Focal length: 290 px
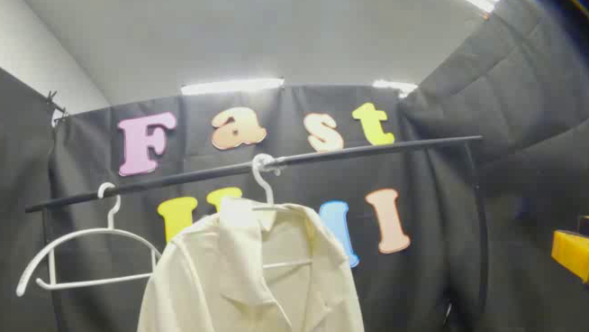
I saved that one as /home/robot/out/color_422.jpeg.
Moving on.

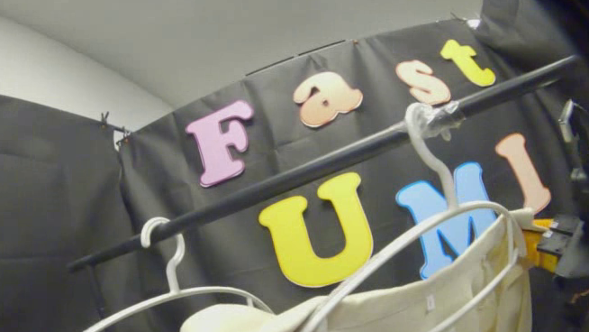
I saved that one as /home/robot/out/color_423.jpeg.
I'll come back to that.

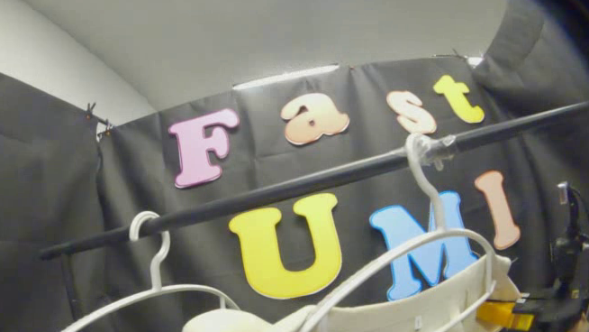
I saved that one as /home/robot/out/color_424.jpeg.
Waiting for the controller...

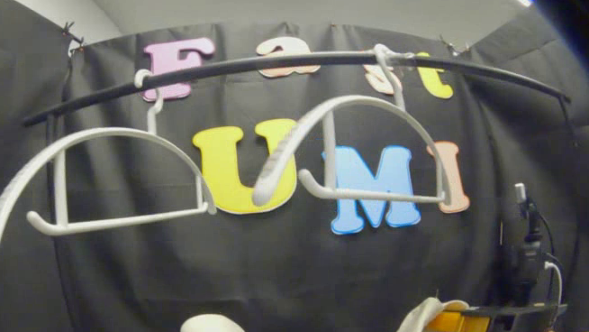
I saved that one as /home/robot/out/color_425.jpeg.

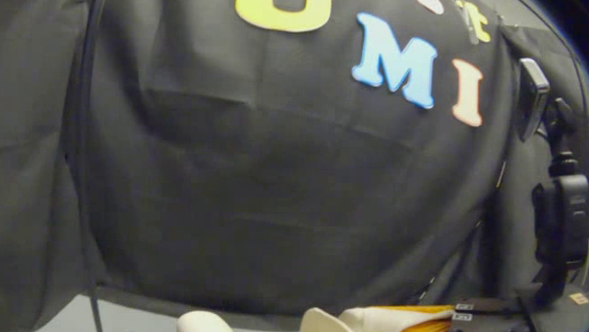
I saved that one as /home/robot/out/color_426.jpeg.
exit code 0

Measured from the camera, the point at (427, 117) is 0.95 metres away.
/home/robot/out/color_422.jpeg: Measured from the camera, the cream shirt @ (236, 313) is 0.35 metres away.
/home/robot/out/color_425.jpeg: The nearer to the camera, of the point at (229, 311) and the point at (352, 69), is the point at (229, 311).
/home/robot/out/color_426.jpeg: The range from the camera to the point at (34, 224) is 0.63 metres.
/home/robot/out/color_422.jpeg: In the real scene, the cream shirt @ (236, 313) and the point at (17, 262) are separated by 0.91 metres, point to point.
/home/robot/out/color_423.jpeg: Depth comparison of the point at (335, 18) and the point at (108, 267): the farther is the point at (335, 18).
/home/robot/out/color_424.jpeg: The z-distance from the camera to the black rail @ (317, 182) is 0.26 metres.
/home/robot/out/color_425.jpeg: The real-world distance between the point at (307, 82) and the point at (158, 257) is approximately 0.84 metres.
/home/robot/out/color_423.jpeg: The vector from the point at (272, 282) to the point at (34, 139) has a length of 1.04 metres.
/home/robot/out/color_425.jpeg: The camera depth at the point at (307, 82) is 1.02 metres.
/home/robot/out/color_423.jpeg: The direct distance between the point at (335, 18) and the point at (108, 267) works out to 2.55 metres.
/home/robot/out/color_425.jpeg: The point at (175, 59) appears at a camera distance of 0.99 metres.
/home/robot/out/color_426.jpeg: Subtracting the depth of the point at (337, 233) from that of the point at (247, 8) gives -0.24 metres.
